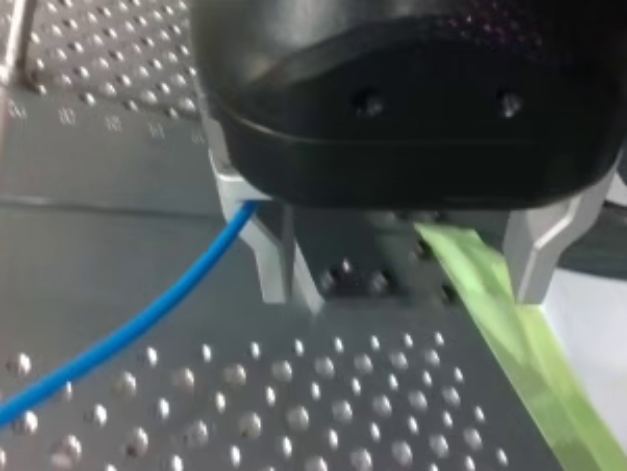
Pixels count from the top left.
If I'm looking through this camera, how far away is the surface at x=571, y=284 (cm)? -> about 39.0 centimetres
Say the depth of the surface at x=148, y=205. [cm] -> about 27.6 centimetres
What's the 3D distance the surface at x=346, y=259 to the surface at x=148, y=205 (cm)? -> about 9.3 centimetres
Depth reading at the surface at x=346, y=259 (cm)? -> about 30.3 centimetres
I need to know which is nearer the camera, the surface at x=169, y=326 or the surface at x=342, y=238. -> the surface at x=169, y=326
Is the surface at x=280, y=432 out past 10 centimetres from the camera? -> yes
